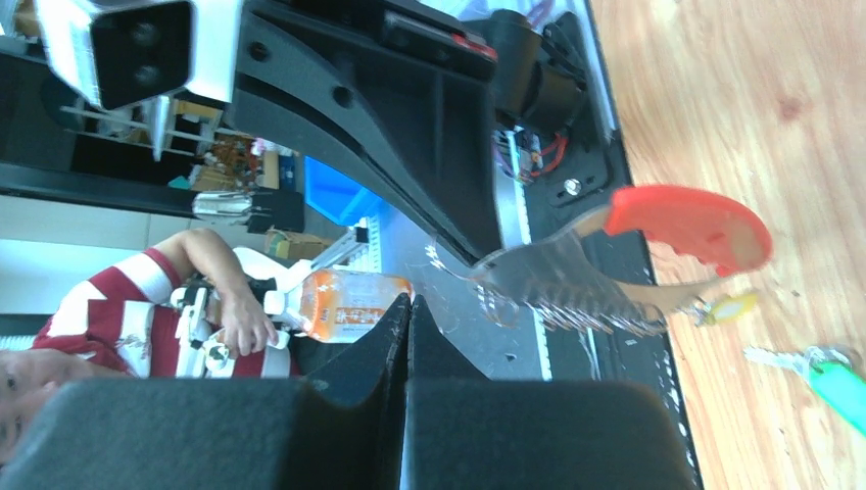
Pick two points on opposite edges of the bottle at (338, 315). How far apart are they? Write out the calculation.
Real size ≈ 9.6 cm
Opposite edges: (338, 271), (338, 342)
Size in pixels = 342 - 271 = 71 px
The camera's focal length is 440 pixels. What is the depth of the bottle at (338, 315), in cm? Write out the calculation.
Distance from the camera = focal length × real size / size in pixels = 440 × 9.6 / 71 = 59.5 cm
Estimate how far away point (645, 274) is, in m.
0.36
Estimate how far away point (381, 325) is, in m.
0.11
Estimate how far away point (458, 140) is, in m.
0.18
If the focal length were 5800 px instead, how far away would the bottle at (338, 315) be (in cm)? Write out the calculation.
Distance from the camera = focal length × real size / size in pixels = 5800 × 9.6 / 71 = 784.2 cm
